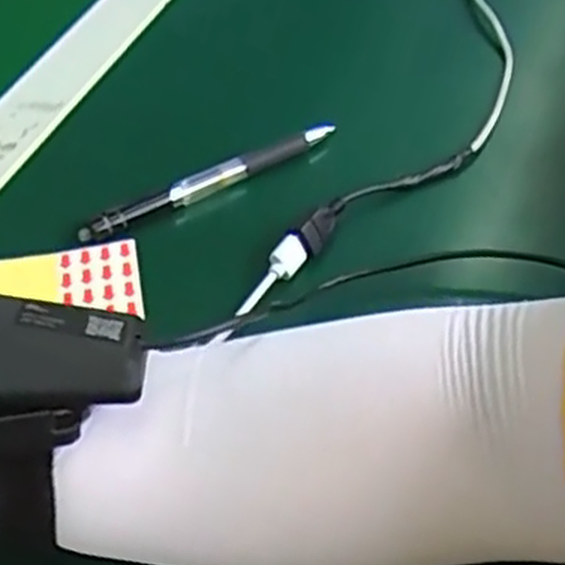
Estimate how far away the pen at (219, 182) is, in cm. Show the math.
Opposite edges: (77, 240), (335, 127)
Real size across the view ≈ 14.0 cm
Size in pixels = √((335 - 77)² + (240 - 127)²) = 282 px
Focal length ≈ 870 px
Depth = focal length · real size / size in pixels = 870 · 14.0 / 282 = 43.2 cm
